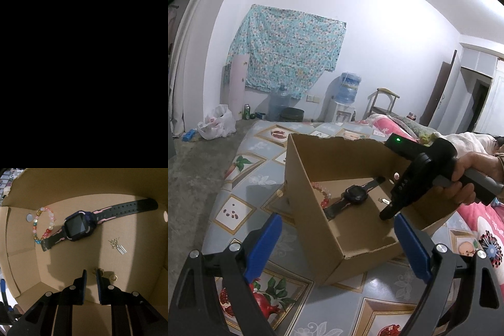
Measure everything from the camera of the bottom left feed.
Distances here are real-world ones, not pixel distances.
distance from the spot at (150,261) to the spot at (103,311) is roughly 12.0 cm
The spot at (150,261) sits 7.6 cm from the camera.
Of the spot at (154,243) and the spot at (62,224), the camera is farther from the spot at (62,224).
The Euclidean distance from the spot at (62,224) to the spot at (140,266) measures 12.9 cm.
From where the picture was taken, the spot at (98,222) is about 9.2 cm away.
